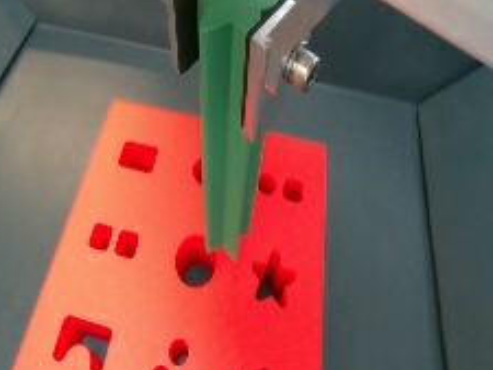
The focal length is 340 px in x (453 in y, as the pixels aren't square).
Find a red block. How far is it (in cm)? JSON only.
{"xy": [187, 333], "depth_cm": 26.9}
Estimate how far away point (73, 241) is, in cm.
30.4
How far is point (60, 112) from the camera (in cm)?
43.2
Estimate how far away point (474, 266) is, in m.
0.304
